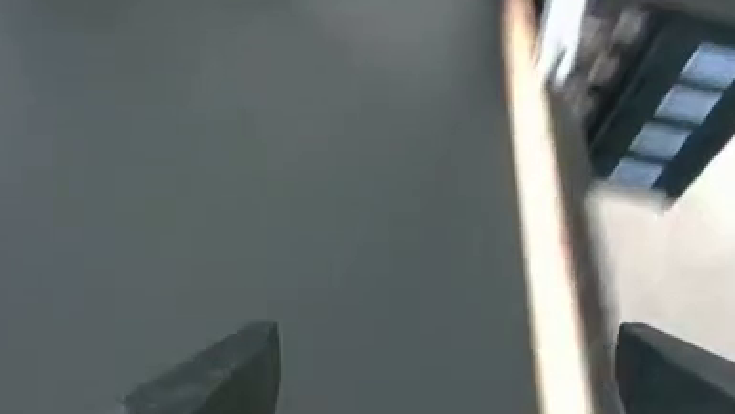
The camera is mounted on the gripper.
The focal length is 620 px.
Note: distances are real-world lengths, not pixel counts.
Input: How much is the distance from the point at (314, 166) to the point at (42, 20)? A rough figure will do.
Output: ~177 mm
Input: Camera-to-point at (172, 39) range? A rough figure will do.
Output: ~366 mm
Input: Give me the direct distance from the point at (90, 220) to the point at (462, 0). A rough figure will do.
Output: ~305 mm
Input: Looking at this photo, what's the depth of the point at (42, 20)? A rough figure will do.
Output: ~356 mm
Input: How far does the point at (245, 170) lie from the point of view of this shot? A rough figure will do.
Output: ~314 mm
